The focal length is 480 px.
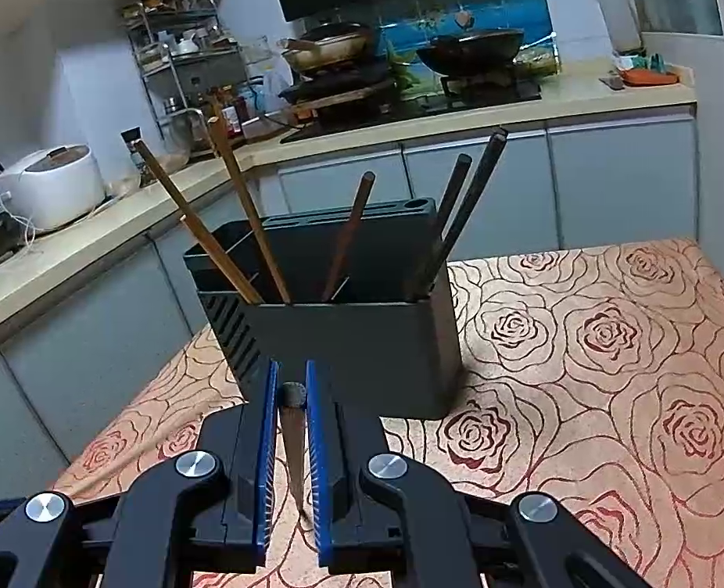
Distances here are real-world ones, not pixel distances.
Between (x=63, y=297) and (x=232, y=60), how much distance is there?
1274mm

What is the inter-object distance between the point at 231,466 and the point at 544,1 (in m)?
1.674

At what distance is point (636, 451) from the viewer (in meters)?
0.294

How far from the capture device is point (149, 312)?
0.961m

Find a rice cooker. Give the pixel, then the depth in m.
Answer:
(54, 185), 1.009 m

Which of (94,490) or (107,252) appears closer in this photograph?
(94,490)

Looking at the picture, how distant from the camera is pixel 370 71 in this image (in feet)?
4.311

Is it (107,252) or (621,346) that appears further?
(107,252)

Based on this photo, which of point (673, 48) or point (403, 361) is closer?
point (403, 361)

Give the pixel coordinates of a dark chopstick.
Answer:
[294,447]

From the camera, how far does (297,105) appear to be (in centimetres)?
129.6

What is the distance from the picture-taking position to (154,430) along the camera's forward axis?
1.456 ft

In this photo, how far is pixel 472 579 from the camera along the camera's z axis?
0.191ft

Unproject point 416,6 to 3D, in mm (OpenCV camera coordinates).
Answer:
(216, -964, 1425)

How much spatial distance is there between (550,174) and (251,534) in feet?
3.757

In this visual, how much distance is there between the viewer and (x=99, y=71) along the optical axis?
1.211 metres

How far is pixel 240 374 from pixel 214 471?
38.7 centimetres

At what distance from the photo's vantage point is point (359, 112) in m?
1.333

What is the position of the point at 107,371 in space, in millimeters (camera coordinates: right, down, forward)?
(-495, 163, 848)
